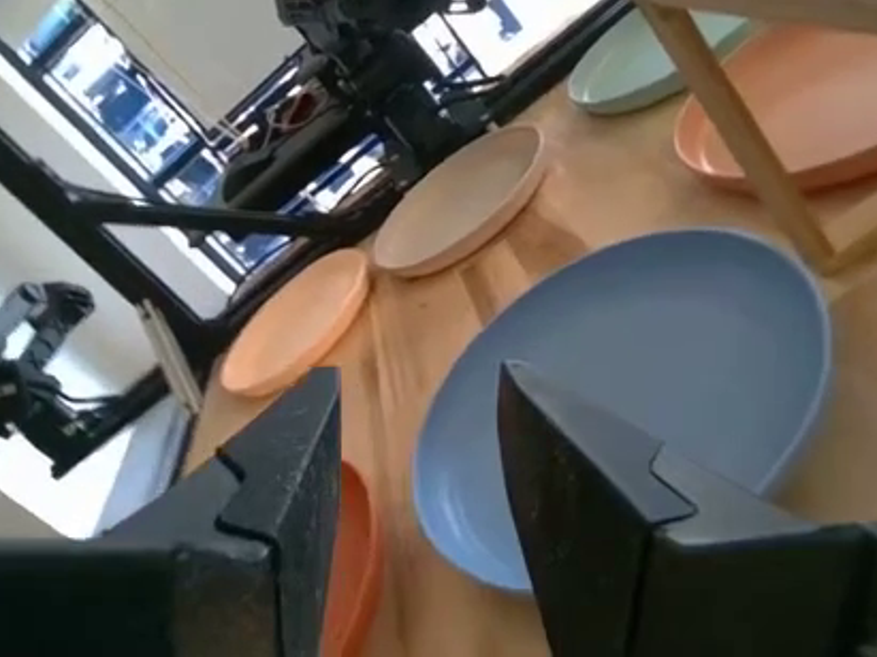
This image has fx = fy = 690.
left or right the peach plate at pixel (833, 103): Right.
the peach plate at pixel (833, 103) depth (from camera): 383 millimeters.
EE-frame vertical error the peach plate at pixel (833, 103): 11 millimeters up.
